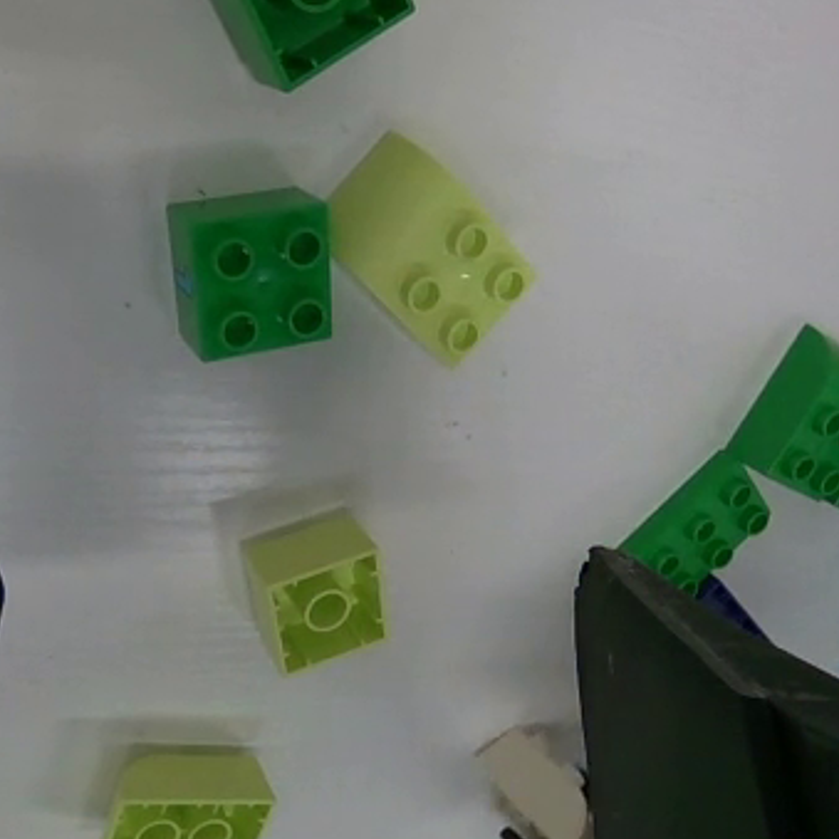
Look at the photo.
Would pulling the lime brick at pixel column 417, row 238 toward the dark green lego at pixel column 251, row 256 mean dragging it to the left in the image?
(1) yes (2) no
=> (1)
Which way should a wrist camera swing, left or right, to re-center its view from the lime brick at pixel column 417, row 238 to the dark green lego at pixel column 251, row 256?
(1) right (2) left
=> (2)
